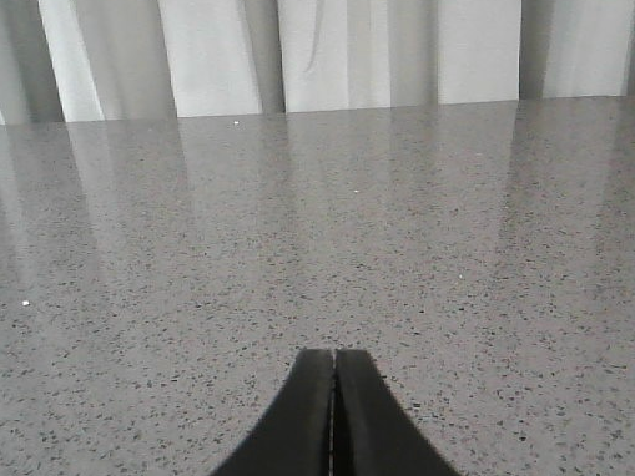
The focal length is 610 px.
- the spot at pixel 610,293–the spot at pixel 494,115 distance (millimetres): 385
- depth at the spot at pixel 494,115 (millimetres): 682
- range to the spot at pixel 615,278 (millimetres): 353
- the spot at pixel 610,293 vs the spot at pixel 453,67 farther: spot at pixel 453,67
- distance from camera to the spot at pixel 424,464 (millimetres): 75
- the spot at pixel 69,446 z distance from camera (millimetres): 255
